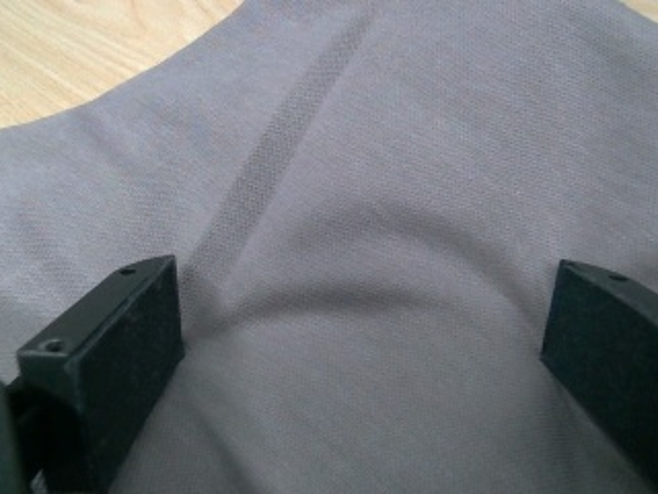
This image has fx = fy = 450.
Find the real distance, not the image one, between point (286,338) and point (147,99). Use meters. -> 0.08 meters.
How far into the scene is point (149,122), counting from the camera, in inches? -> 5 inches.
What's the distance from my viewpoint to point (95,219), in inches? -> 4 inches.
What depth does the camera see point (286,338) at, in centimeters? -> 9 centimeters.
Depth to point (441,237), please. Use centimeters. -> 9 centimeters.
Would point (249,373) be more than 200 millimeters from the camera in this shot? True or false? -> False.
